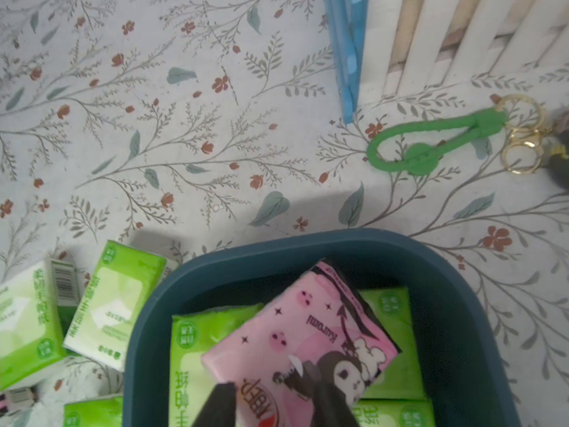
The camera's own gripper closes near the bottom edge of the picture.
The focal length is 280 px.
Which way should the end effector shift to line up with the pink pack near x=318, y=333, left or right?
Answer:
Right.
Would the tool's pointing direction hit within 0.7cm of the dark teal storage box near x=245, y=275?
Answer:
No.
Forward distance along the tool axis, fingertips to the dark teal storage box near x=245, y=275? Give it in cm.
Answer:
Around 7.6cm.
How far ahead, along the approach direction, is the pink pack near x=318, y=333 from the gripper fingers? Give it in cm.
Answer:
Around 2.7cm.
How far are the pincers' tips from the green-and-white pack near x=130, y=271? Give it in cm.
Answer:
Around 14.5cm.
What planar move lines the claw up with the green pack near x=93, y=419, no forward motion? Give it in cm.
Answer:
Left by 11.1cm; down by 8.1cm.
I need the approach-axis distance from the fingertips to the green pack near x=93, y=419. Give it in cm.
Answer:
Around 4.5cm.
